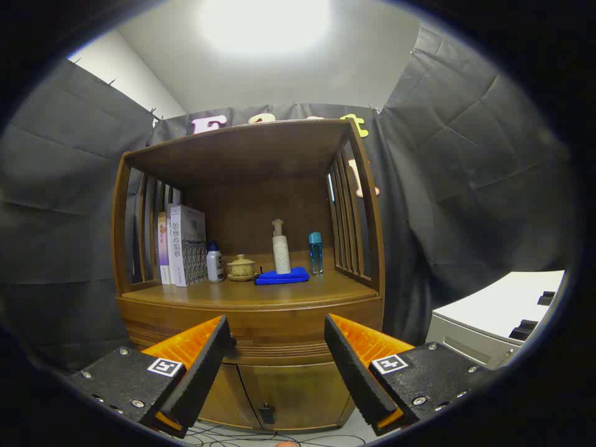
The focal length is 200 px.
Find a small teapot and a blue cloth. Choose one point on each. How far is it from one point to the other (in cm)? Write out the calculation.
Small teapot: at (242, 266), depth ≈ 54.8 cm
Blue cloth: at (297, 277), depth ≈ 49.9 cm
Gap in the image plane ≈ 14.8 cm
Depth gap = 54.8 − 49.9 = 4.9 cm
Total distance = √(gap in the image plane² + depth gap²) = √(14.8² + 4.9²) = 15.6 cm
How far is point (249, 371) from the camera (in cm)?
27.3
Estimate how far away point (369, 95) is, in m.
1.559
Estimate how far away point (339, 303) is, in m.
0.302
